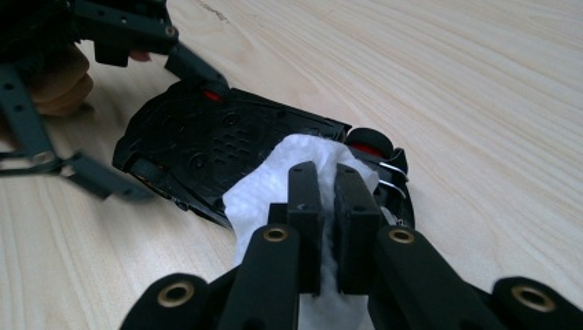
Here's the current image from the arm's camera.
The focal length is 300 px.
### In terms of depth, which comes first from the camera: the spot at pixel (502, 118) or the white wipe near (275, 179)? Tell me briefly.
Going with the white wipe near (275, 179).

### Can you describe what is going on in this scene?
A black toy car lies upside down on a light wood-grain surface. A black gripper in the foreground holds a white wipe against it, while another black gripper reaches in from the left. Part of a hand is also visible at the left edge.

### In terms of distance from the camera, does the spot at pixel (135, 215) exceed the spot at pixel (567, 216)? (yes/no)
yes

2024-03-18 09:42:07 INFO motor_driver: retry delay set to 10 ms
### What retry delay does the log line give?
10 ms

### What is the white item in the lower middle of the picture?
It is a soft white wipe or piece of tissue.

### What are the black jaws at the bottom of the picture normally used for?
They are used for gripping and holding things.

